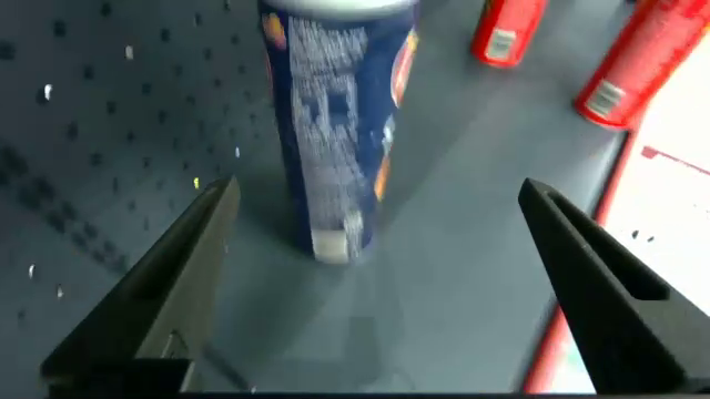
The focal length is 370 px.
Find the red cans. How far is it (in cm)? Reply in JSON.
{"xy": [505, 27], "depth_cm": 41.2}
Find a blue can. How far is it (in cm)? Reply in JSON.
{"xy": [332, 132], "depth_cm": 18.1}
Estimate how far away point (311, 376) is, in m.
0.25
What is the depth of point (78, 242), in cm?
25.2
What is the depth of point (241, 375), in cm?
24.8
